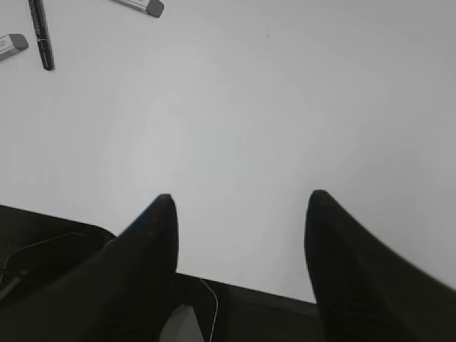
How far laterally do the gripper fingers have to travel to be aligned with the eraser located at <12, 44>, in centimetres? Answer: Left: 21.0 centimetres
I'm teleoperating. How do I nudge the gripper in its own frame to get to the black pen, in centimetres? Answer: Left: 18.4 centimetres, up: 2.0 centimetres and forward: 27.4 centimetres
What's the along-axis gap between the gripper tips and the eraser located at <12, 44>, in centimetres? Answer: 26.6 centimetres
